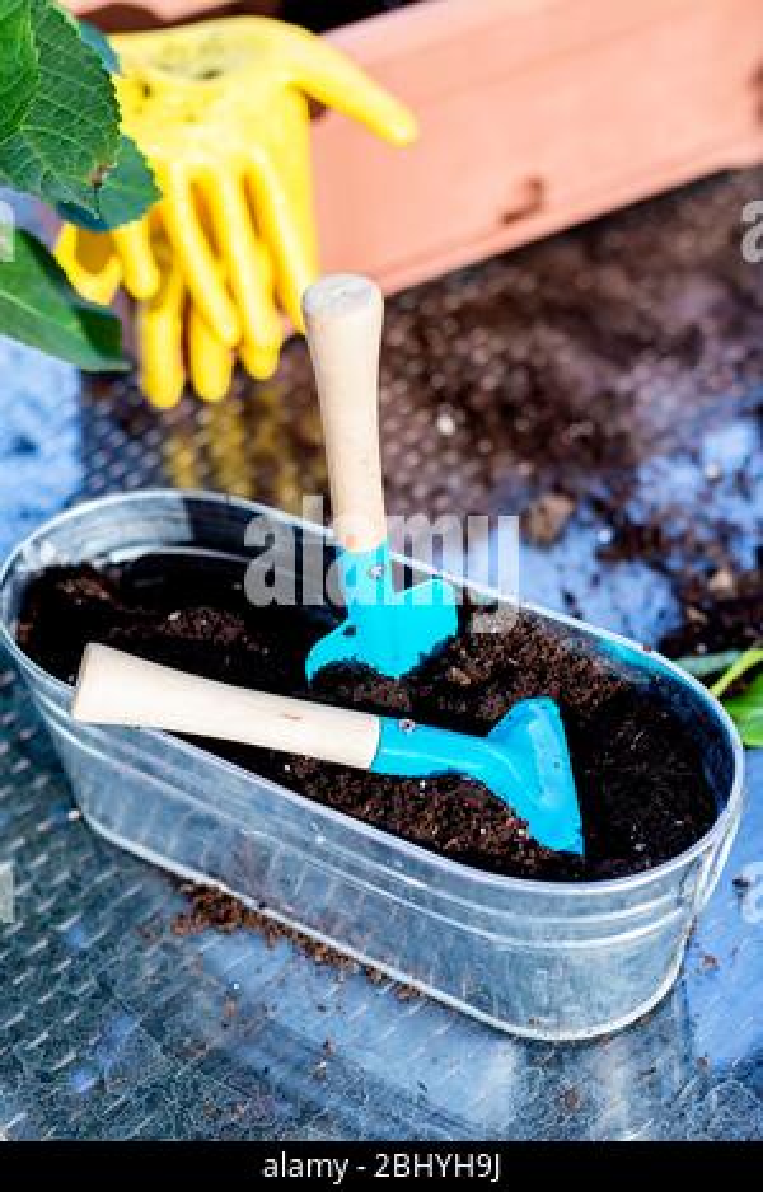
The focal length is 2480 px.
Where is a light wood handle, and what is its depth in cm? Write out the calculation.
Position in the image: (217, 710)
Endpoints: (77, 679), (377, 743)
Apparent size = √((377 − 77)² + (743 − 679)²) = 307 px
Real size ≈ 11.4 cm
Distance from the camera = focal length × real size / apparent size = 2480 × 11.4 / 307 = 92.1 cm
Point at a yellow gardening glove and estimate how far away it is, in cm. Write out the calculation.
Position in the image: (222, 191)
Endpoints: (166, 405), (268, 24)
Apparent size = √((268 − 166)² + (405 − 24)²) = 394 px
Real size ≈ 17.9 cm
Distance from the camera = focal length × real size / apparent size = 2480 × 17.9 / 394 = 112.7 cm
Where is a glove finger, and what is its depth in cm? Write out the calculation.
Position in the image: (245, 263)
Endpoints: (219, 174), (275, 357)
Apparent size = √((275 − 219)² + (357 − 174)²) = 191 px
Real size ≈ 8.6 cm
Distance from the camera = focal length × real size / apparent size = 2480 × 8.6 / 191 = 111.7 cm
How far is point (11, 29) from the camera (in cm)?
90.1
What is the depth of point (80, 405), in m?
1.263
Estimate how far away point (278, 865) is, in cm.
97.6
